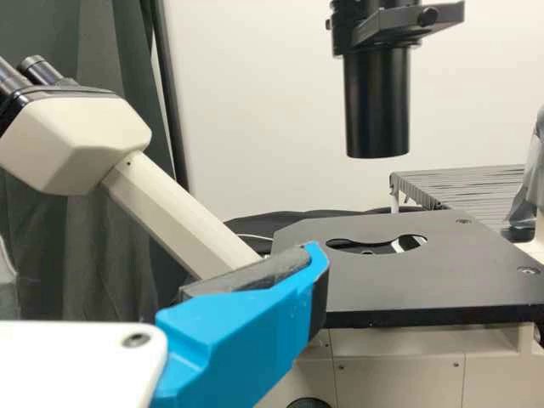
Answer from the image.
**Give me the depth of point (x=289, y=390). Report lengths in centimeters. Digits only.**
27.5

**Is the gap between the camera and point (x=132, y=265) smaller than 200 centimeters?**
yes

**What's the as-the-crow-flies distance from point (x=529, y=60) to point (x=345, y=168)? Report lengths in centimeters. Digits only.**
46.9

